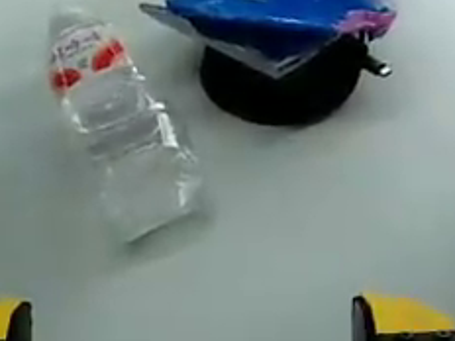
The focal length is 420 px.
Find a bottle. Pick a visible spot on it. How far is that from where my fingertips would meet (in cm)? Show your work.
Where the fingertips would meet: at (184, 281), depth ≈ 12.4 cm
Bottle: at (124, 126), depth ≈ 19.6 cm
Forward = object depth - fingertip depth = 19.6 - 12.4 = 7.2 cm
Right of the fingertips ≈ -3.0 cm
Down from the fingertips ≈ -4.8 cm
Straight-line distance = √(forward² + right² + down²) = √(7.2² + (-3.0)² + (-4.8)²) = 9.2 cm
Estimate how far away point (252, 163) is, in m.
0.224
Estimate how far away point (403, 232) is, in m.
0.180
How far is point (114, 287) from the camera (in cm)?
18.3
